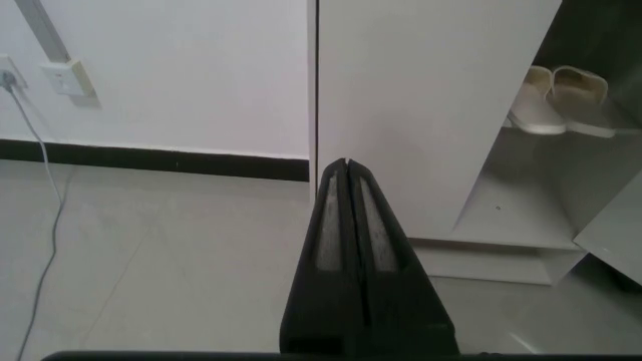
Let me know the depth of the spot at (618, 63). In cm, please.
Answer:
I'd say 48.4 centimetres.
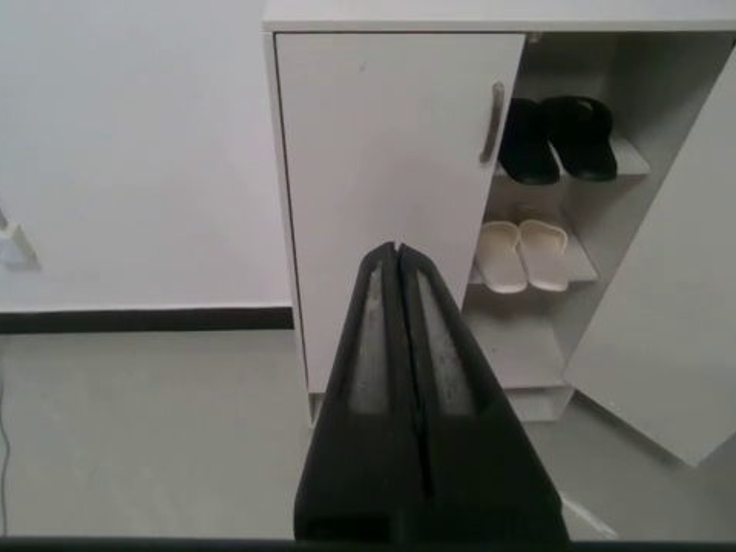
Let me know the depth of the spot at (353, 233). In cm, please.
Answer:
I'd say 58.1 centimetres.
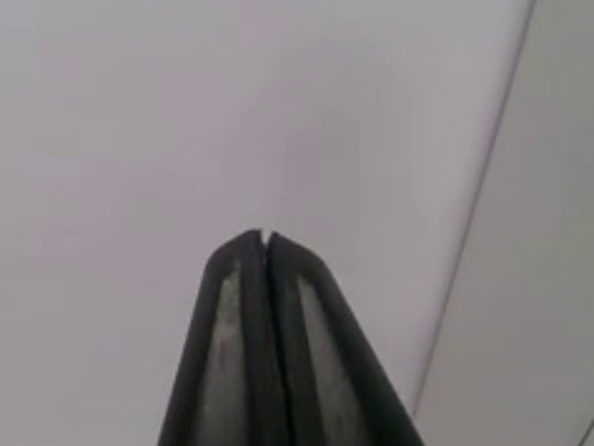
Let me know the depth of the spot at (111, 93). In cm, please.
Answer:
I'd say 57.7 centimetres.
